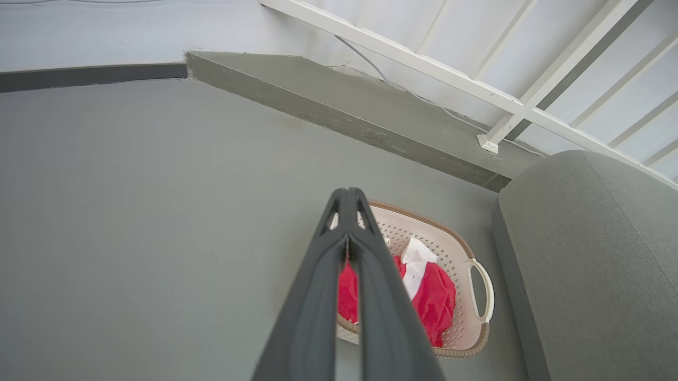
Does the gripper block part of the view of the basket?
Yes, the gripper covers part of the basket.

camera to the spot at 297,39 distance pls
around 0.839 m

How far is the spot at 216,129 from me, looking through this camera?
around 0.646 m

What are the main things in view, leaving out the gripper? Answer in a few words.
Basket with cloth, grey upholstered furniture, white railing, floor

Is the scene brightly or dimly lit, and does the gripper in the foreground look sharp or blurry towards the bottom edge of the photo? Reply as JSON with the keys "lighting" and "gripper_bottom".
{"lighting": "bright", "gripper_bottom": "blurry"}

